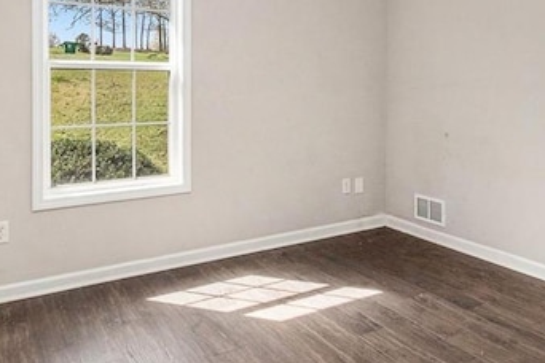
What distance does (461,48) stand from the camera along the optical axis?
3621 mm

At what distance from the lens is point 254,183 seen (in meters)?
3.77

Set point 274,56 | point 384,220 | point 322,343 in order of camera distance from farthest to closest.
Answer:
point 384,220
point 274,56
point 322,343

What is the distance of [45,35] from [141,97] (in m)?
0.70

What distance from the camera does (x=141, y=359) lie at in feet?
7.85

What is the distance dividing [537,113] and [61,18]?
3065 millimetres

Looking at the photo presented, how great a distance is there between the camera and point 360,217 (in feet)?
14.3

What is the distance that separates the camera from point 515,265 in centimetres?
343

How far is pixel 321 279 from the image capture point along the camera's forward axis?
131 inches

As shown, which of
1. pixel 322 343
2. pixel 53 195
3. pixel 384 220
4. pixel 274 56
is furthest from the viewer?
pixel 384 220

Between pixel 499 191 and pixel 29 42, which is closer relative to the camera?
pixel 29 42

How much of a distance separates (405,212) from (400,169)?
1.19ft

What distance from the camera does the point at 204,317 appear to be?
9.14 ft

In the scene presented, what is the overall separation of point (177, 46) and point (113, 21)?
17.2 inches

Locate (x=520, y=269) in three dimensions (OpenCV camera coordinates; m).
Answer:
(1.66, 0.58, 3.40)

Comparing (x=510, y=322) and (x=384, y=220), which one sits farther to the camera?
(x=384, y=220)

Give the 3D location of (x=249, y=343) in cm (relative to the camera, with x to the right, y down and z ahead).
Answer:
(-11, 77, 253)

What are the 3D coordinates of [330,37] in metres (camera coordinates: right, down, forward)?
(0.47, -1.17, 3.95)

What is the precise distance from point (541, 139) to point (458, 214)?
872 millimetres

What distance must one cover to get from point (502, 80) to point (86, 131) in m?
2.80

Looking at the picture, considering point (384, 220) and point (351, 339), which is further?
point (384, 220)

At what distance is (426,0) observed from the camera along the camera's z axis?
3833 millimetres

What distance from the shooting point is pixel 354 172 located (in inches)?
168
